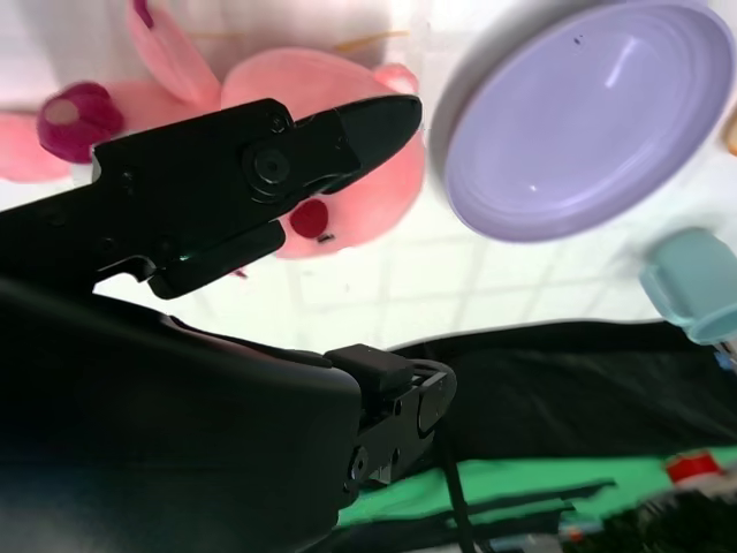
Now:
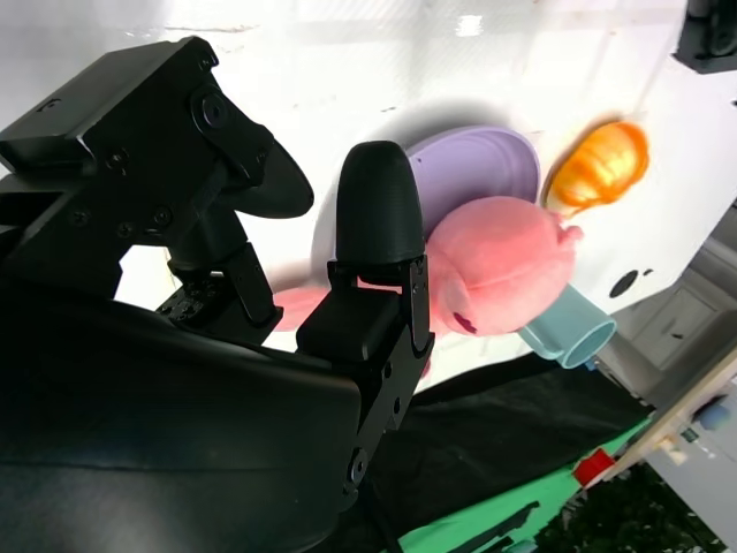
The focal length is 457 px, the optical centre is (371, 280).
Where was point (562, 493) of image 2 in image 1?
[645, 483]
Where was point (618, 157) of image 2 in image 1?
out of view
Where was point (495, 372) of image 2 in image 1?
[605, 338]
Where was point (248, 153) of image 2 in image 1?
on the gripper
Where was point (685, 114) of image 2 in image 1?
out of view
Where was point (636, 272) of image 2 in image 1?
out of view
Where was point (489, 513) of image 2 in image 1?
[557, 473]
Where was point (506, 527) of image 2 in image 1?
[571, 493]
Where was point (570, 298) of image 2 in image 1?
[722, 262]
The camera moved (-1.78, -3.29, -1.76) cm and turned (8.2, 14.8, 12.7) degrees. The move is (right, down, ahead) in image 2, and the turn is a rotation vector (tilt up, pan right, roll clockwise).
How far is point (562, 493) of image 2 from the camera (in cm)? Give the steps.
Match in image 1: (645, 483)
Lens distortion: small
Without the rotation = (645, 483) rotated by (-8.2, -14.8, -12.7) degrees = (556, 485)
Shift in y = 485 - 493 = -8 px, too small to triangulate
Estimated depth ≈ 114.3 cm
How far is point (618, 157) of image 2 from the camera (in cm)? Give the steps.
Match in image 1: out of view, so can't triangulate
Estimated depth ≈ 39.5 cm
